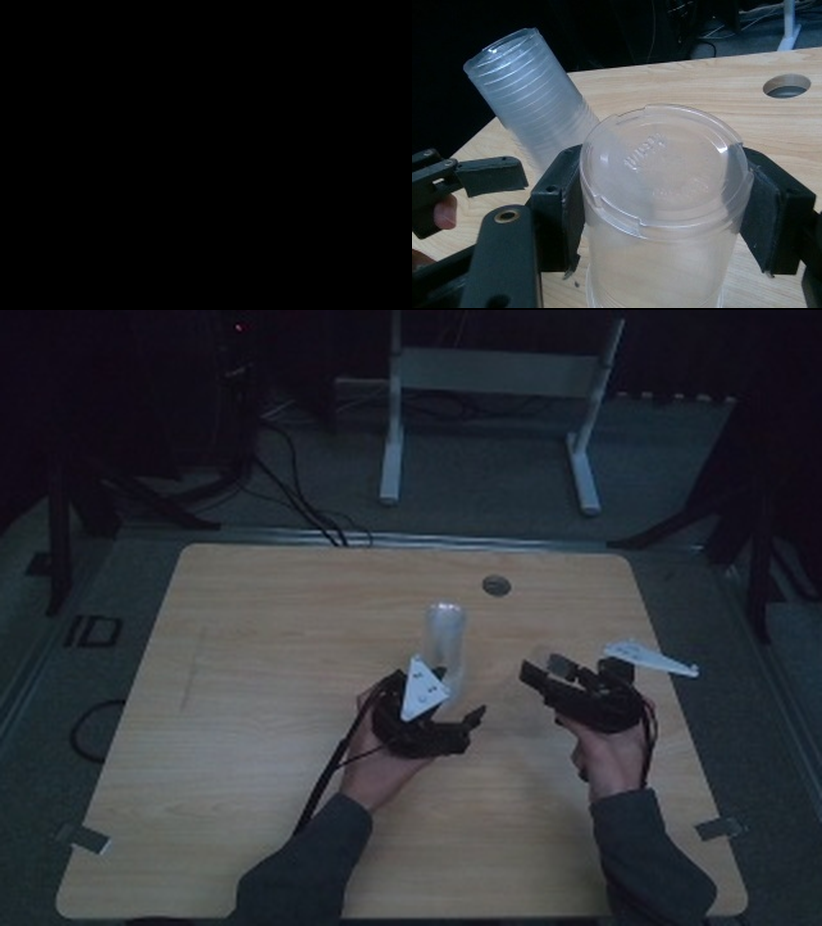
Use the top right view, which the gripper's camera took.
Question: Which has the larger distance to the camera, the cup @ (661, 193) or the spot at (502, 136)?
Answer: The spot at (502, 136) is deeper.

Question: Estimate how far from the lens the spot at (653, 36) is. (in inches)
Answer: Roughly 58.8 in from the viewpoint.

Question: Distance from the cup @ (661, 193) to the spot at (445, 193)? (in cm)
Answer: My estimate is 16.0 cm.

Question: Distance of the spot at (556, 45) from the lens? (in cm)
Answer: It's about 150.3 cm away.

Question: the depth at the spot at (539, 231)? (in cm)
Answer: 7.6 cm or so.

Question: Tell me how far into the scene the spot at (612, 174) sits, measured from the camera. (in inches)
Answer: That's 3.4 in.

